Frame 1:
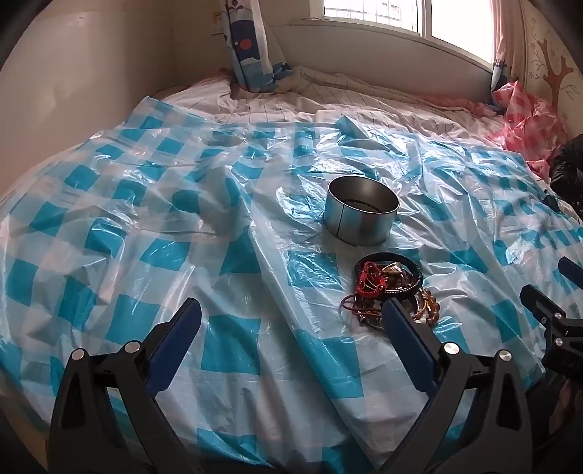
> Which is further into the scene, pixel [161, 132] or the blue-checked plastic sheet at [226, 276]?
pixel [161, 132]
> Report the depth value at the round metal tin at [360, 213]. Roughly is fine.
252 millimeters
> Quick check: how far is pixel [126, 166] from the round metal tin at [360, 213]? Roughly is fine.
421 millimeters
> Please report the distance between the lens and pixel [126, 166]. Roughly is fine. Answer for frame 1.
336 millimeters
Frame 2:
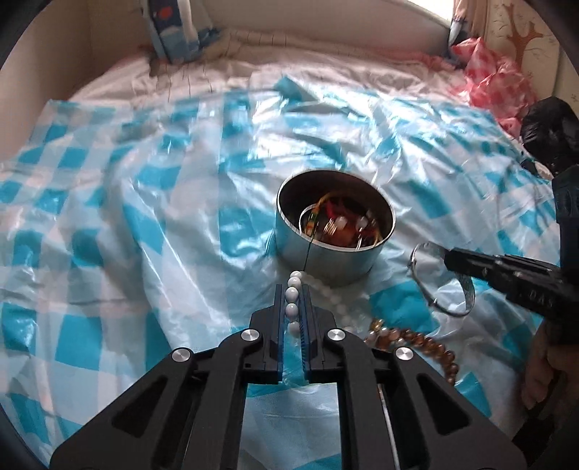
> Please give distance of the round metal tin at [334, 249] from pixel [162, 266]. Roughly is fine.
128 millimeters
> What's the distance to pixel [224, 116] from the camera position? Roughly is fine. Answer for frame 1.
672 millimeters
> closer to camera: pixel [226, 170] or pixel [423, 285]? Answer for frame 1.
pixel [423, 285]
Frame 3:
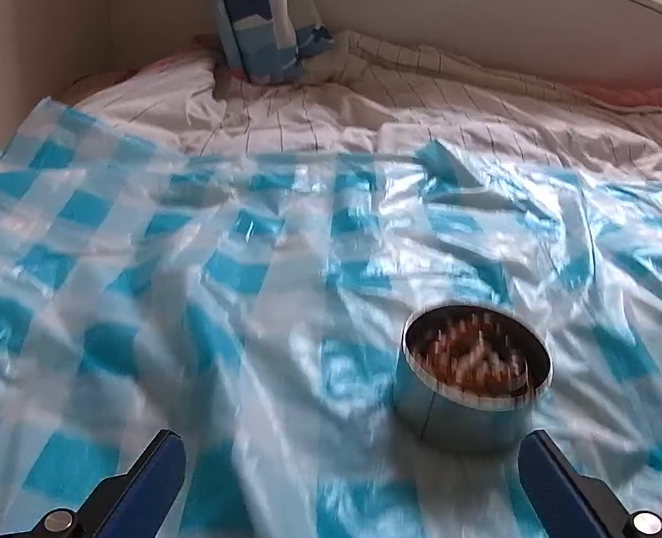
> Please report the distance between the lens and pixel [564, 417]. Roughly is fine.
239 millimeters
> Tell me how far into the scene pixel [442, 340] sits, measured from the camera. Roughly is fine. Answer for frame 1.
161 millimeters
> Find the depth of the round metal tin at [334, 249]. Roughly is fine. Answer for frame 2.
146 millimeters
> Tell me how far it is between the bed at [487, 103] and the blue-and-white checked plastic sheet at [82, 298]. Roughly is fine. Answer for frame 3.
813 millimeters
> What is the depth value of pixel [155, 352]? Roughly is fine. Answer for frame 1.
63 millimeters
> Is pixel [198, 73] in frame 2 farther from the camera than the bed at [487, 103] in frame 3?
no
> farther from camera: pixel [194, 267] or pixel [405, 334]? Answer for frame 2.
pixel [194, 267]
